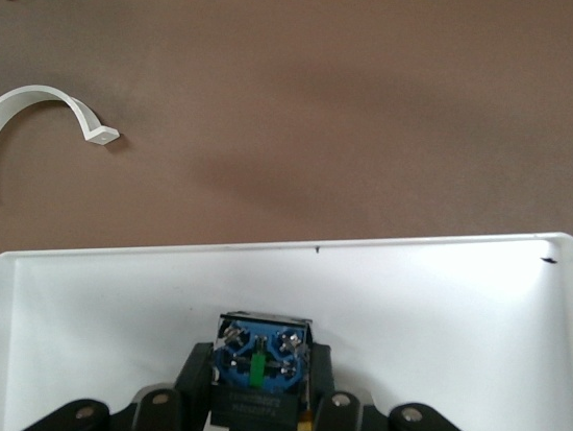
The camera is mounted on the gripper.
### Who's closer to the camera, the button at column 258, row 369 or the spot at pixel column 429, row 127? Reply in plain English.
The button at column 258, row 369, it seems.

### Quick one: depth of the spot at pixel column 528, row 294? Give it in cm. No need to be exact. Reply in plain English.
It's 16cm away.

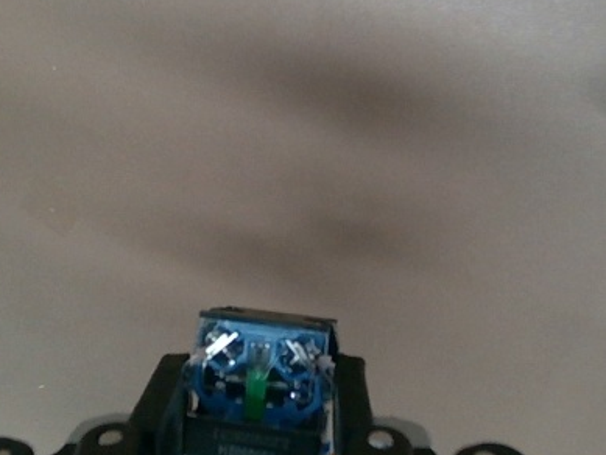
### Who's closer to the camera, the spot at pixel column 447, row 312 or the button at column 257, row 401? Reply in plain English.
The button at column 257, row 401, it seems.

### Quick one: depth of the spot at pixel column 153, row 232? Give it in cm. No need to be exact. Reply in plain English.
It's 31cm away.

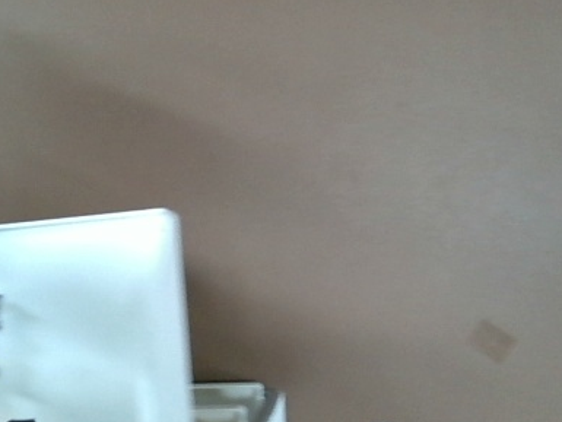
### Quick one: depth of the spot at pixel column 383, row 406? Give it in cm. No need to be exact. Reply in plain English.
It's 46cm away.

